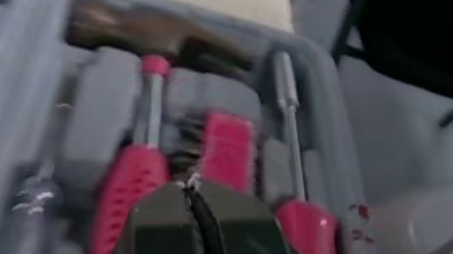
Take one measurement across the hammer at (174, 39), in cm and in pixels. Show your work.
Actual size ≈ 7.4 cm
Opposite edges: (71, 18), (254, 55)
Size in pixels = √((254 − 71)² + (55 − 18)²) = 187 px
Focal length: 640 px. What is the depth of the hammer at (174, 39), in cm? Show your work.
Distance = focal length × actual size / size in pixels = 640 × 7.4 / 187 = 25.3 cm
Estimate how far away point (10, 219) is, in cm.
17.3
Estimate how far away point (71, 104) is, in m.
0.21
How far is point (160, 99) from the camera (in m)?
0.23
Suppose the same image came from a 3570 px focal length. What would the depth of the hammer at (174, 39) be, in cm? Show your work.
Distance = focal length × actual size / size in pixels = 3570 × 7.4 / 187 = 141.3 cm
